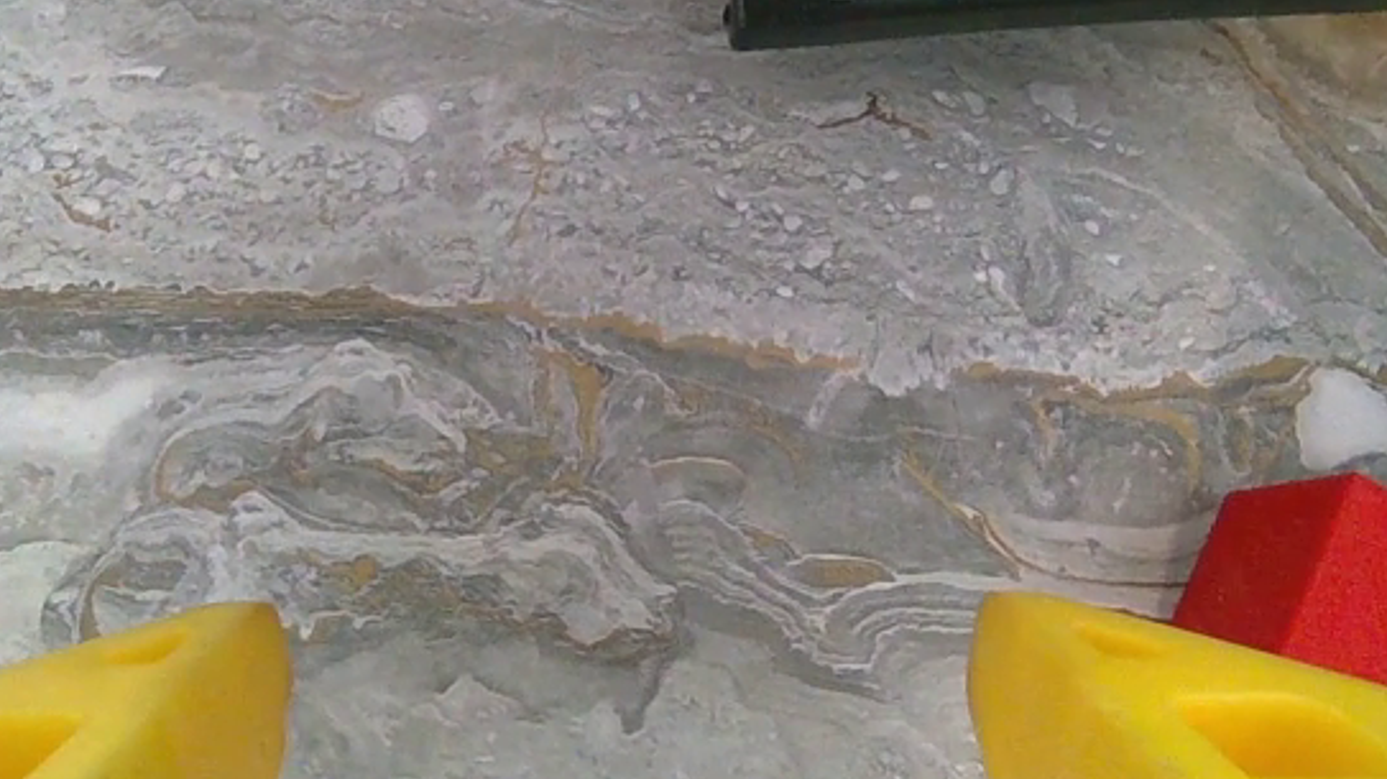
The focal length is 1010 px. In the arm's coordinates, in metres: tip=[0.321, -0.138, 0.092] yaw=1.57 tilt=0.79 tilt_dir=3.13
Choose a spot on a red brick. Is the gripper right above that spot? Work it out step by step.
Red brick: at (1319, 558)
Spot straight below the gripper: (618, 648)
Offset right in the picture ≈ 0.097 m
Offset up in the picture ≈ 0.012 m
Picture right, in the arm's axes = (cos(yaw), sin(yaw)) = (cos(1.57), sin(1.57)) = (0.001, 1.000)
Picture up, in the arm's axes = (-sin(yaw), cos(yaw)) = (-1.000, 0.001)
Move = offset right * picture right + offset up * picture up = 0.097 * (0.001, 1.000) + 0.012 * (-1.000, 0.001) = (-0.012, 0.097) m
Target = tip + move = (0.321, -0.138) + (-0.012, 0.097) = (0.309, -0.041) m
Distance to move = sqrt((-0.012)^2 + 0.097^2) = 0.098 m
Lined up (within 0.02 m)? 0.098 >= 0.02, so no
